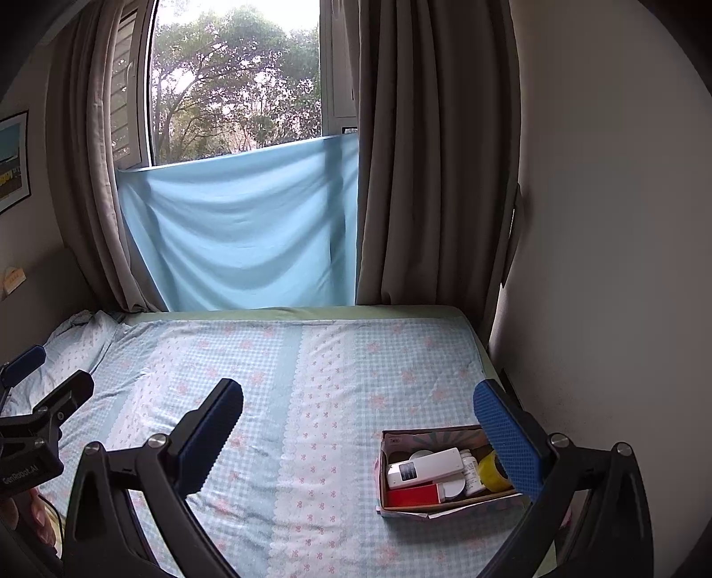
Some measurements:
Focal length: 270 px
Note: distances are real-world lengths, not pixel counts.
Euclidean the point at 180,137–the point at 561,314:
1.604 meters
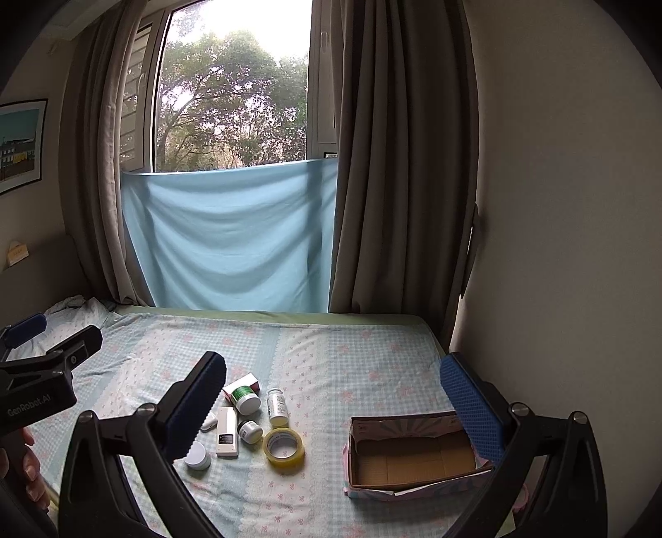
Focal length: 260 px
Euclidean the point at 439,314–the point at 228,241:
1.045 meters
